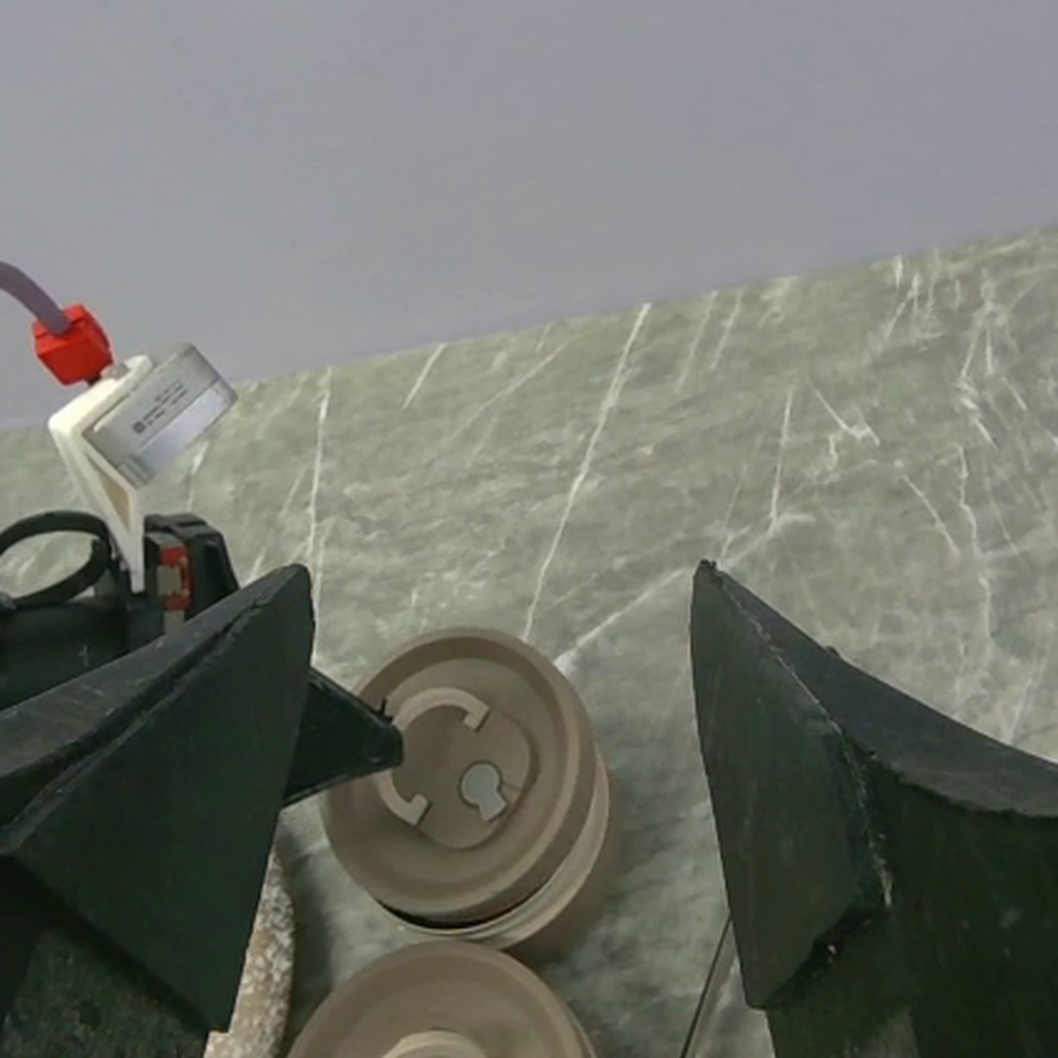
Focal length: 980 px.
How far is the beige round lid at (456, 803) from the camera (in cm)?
37.5
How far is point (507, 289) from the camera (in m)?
0.67
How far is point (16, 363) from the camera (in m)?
0.78
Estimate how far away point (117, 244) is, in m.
0.68
